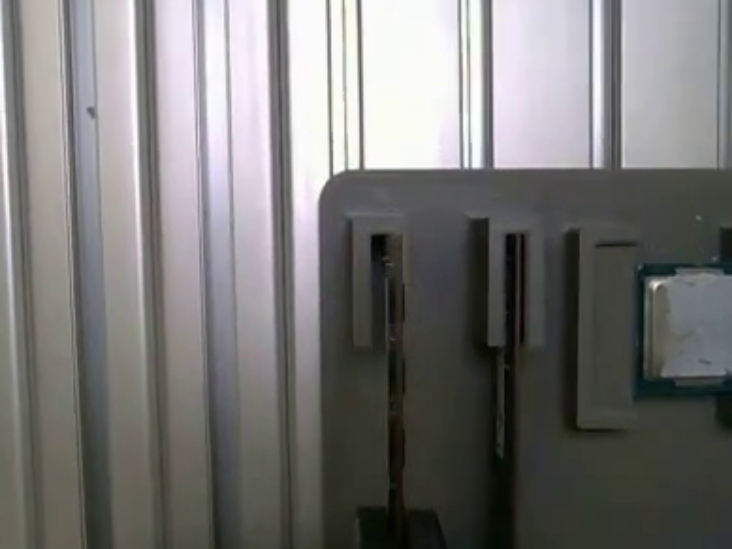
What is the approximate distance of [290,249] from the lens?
0.224m

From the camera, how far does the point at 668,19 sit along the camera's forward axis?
0.228 meters

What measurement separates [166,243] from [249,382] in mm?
49

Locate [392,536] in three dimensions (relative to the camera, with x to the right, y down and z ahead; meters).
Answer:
(0.005, 0.053, 0.148)

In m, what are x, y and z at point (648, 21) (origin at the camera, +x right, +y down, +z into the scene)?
(0.085, -0.076, 0.228)

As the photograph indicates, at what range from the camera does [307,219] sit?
22.4cm

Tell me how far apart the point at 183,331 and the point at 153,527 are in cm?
6.2

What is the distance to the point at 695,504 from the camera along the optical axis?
224 millimetres

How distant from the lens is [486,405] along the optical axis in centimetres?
21.9

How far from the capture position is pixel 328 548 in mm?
220

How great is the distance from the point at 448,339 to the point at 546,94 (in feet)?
0.261

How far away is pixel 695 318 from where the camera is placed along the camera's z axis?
0.690 feet

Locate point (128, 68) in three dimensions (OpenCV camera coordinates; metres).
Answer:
(-0.071, -0.061, 0.221)

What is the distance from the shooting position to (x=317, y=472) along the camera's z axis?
22.5 centimetres

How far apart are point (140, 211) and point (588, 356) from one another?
0.138m

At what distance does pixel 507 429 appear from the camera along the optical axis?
21.6cm

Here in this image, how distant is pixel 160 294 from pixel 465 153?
0.101 metres

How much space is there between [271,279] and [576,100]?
0.349 feet
